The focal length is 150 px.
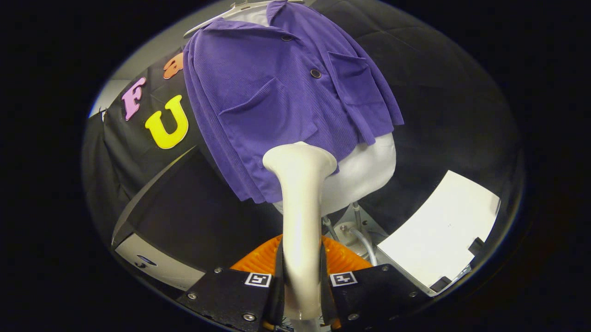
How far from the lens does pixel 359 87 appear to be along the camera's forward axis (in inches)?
9.46

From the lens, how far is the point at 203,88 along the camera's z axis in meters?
0.19

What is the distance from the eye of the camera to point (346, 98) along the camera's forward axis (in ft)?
0.75

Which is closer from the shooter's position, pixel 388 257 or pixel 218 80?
pixel 218 80

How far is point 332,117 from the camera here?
232 mm

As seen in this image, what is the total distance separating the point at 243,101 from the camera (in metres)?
0.22

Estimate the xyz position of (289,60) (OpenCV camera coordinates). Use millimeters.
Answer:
(-18, -231, 199)

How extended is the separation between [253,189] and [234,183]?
2.40 inches

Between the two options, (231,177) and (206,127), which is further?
(231,177)

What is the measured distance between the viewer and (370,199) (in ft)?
2.99

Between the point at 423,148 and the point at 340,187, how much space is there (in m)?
0.62

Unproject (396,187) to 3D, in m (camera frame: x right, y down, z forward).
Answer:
(0.586, 0.108, 0.777)

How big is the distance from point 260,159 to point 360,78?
0.27 m

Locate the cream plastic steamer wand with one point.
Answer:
[300,203]

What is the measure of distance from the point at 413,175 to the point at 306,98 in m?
0.76

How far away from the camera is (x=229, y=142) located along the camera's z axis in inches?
9.43

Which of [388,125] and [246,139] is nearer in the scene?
[246,139]

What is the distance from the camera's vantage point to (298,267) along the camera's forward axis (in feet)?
0.28
